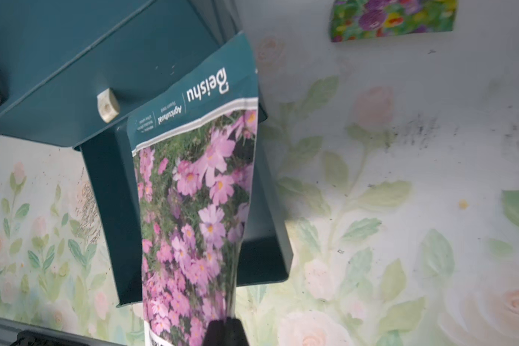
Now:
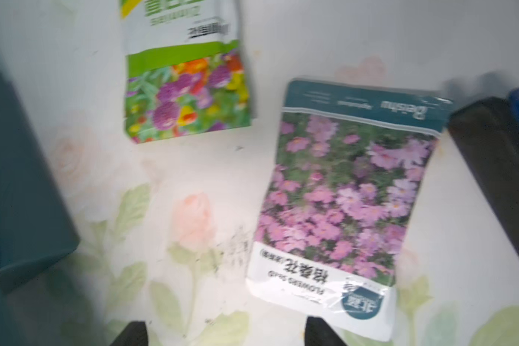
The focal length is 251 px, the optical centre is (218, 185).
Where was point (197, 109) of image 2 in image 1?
[404, 15]
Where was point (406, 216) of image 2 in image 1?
out of view
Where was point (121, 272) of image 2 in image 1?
[298, 142]
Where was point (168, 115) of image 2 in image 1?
[374, 19]
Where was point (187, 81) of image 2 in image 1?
out of view
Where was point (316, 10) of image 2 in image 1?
out of view
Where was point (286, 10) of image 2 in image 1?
out of view
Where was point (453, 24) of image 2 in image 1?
out of view
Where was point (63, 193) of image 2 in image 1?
[258, 79]
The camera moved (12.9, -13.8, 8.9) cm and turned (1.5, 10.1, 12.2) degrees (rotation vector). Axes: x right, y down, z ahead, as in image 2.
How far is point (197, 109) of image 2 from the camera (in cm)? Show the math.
Match in image 1: (404, 15)
Lens distortion: small, but non-square pixels can throw off triangulation
Estimated depth ≈ 21.6 cm
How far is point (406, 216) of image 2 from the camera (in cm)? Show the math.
Match in image 1: out of view, so can't triangulate
Estimated depth ≈ 17.5 cm
